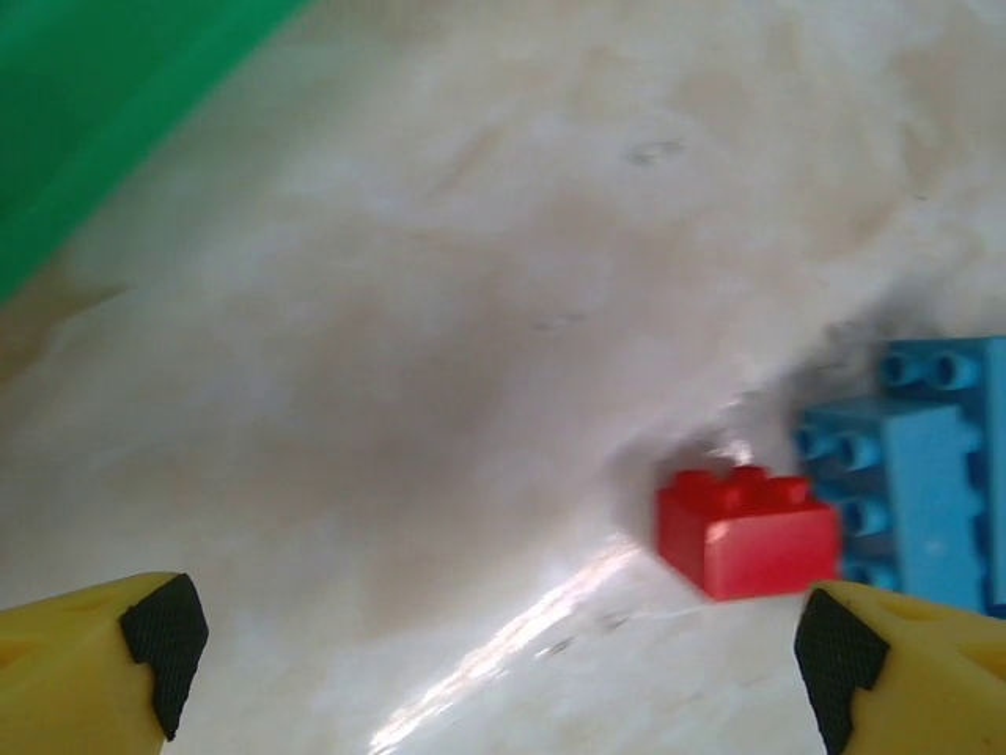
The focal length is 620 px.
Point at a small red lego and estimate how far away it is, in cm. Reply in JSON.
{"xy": [747, 530], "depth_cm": 13.7}
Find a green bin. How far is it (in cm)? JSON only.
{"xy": [95, 95], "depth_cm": 10.9}
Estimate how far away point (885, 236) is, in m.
0.171
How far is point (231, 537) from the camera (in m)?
0.152
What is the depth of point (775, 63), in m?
0.166
